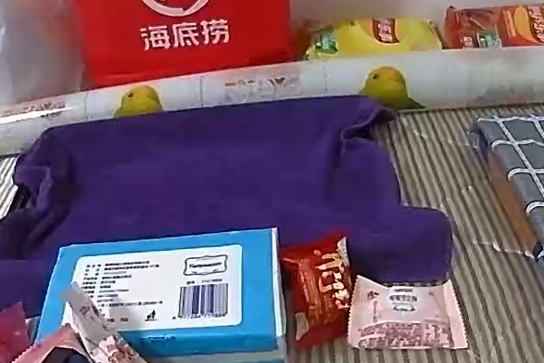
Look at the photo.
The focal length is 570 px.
(1) If we moved the pale pink packet located at (387, 315) instead of the camera, which way sideways would it need to go to be horizontally centred in the photo?
Solution: left
(2) Quick check: is the pale pink packet located at (387, 315) more than 6 centimeters wide? Write 1 for yes and 0 for no.
Solution: 0
